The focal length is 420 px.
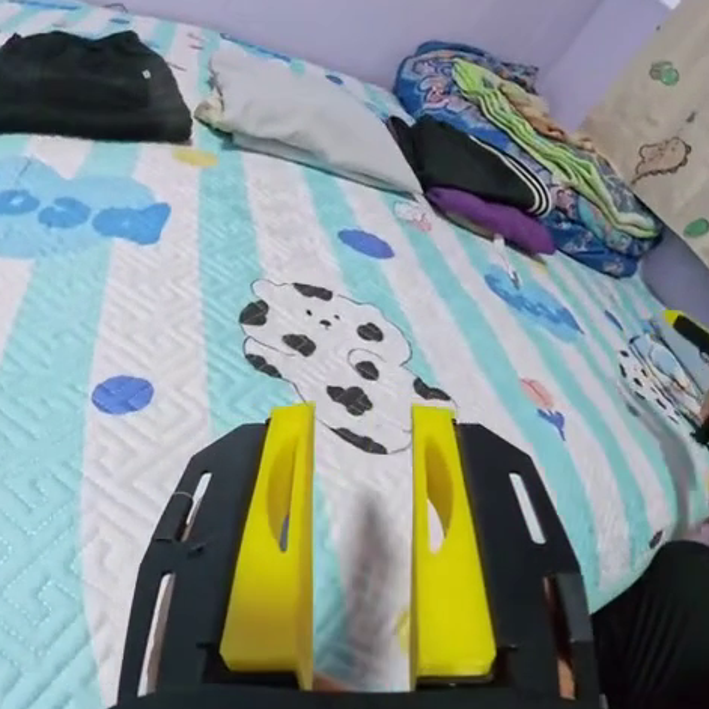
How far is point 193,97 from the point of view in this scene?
23.18 inches

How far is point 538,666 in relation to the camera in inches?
2.08

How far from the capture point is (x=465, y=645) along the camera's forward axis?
5.8 centimetres

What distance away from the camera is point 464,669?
0.055 meters

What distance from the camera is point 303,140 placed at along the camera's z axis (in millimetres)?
573

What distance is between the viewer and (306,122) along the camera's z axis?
57.9 cm
